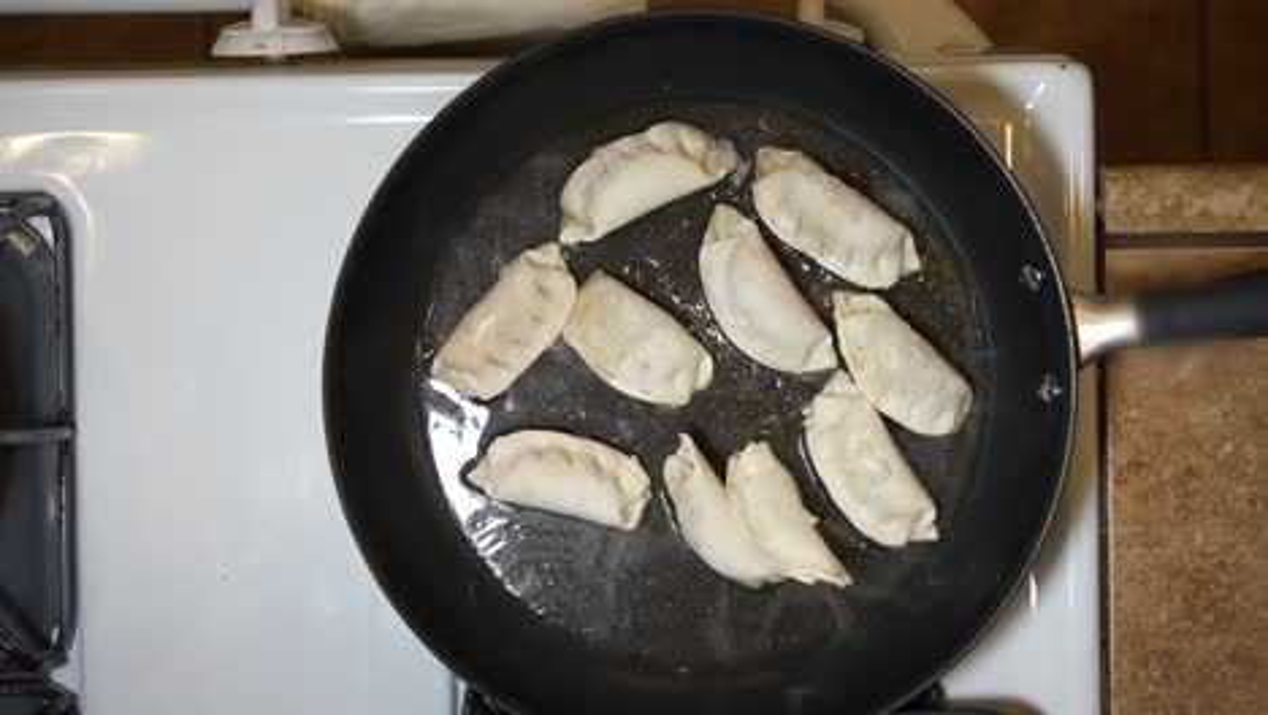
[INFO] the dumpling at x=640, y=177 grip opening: 32 millimetres
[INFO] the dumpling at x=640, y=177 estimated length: 76 millimetres
